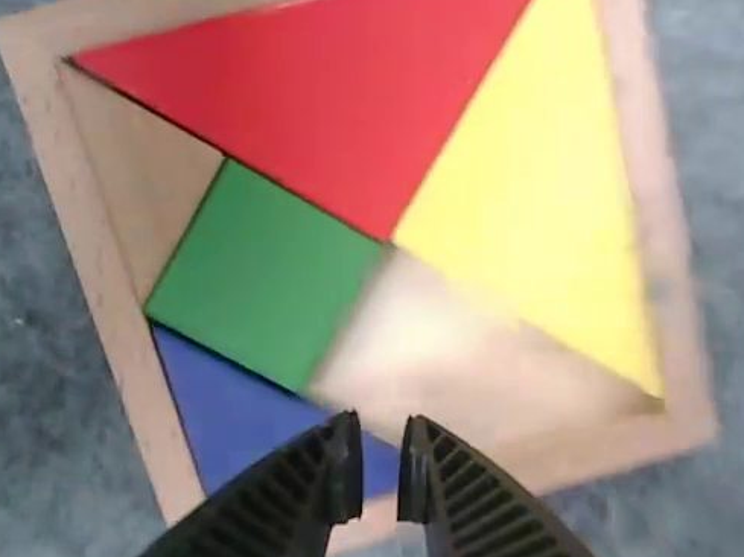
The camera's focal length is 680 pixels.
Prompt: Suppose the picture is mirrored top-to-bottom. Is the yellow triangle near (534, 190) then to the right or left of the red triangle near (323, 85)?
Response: right

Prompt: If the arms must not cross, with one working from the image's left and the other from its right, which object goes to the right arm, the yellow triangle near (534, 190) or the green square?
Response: the yellow triangle

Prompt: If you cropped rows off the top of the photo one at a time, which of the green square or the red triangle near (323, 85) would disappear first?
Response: the red triangle

